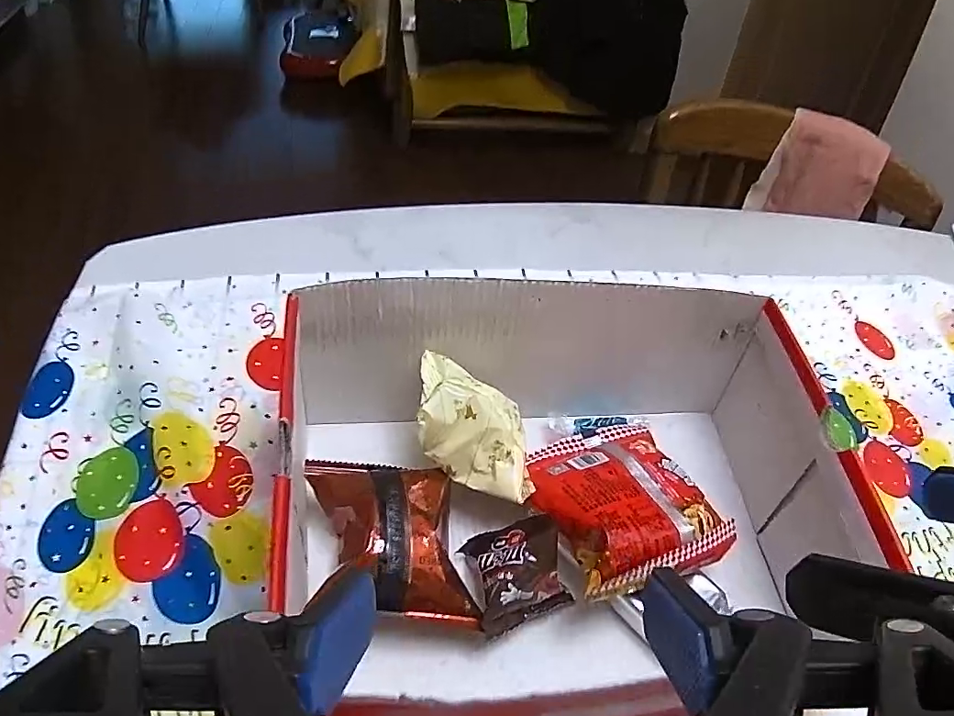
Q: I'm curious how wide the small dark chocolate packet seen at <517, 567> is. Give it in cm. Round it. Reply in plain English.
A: For the small dark chocolate packet seen at <517, 567>, the width is 4 centimetres.
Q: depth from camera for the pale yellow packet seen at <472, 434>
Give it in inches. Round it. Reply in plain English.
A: The range from the camera to the pale yellow packet seen at <472, 434> is 14 inches.
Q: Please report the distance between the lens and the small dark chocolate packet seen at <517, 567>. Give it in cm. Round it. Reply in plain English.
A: Seen from the camera, the small dark chocolate packet seen at <517, 567> lies at a depth of 33 centimetres.
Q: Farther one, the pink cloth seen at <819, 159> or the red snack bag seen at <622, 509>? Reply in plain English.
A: As for the pink cloth seen at <819, 159> and the red snack bag seen at <622, 509>, the farther away is the pink cloth.
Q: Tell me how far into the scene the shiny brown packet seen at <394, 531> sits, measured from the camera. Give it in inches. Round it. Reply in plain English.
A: The shiny brown packet seen at <394, 531> is at a depth of 13 inches.
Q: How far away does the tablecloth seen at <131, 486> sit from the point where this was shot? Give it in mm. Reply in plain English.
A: The estimated depth of the tablecloth seen at <131, 486> from the camera is 363 millimetres.
